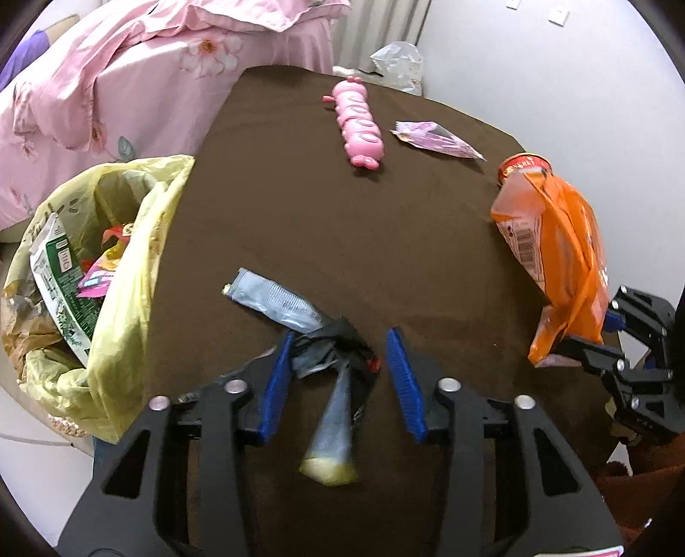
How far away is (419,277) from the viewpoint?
0.545ft

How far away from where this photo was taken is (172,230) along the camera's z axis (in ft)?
0.462

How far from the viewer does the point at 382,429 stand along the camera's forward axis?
0.115 metres

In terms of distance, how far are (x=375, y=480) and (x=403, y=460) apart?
0.061 ft

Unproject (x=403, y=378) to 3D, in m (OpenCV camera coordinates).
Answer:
(0.023, 0.038, 0.088)

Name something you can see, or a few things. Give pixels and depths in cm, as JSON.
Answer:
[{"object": "pink wrapper", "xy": [433, 137], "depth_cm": 24.2}, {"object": "yellow liner", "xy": [128, 274], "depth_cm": 12.9}, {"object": "brown table", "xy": [342, 239], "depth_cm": 16.6}, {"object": "pink caterpillar toy", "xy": [359, 124], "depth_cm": 20.4}]

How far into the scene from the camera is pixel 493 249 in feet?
0.658

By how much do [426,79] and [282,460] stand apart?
6.557ft

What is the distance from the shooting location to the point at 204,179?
0.544ft

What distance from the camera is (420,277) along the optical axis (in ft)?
0.546

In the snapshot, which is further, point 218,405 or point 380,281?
point 380,281

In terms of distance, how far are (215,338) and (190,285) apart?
3.4 cm

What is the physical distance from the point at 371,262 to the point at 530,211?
0.123m

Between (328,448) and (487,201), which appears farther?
(487,201)

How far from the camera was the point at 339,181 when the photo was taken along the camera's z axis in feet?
0.631

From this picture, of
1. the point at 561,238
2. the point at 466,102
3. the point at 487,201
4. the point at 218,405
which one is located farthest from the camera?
the point at 466,102

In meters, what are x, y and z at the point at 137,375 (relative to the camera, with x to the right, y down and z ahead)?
(-0.133, 0.066, 0.125)

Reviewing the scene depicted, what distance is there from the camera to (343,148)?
21.4 centimetres
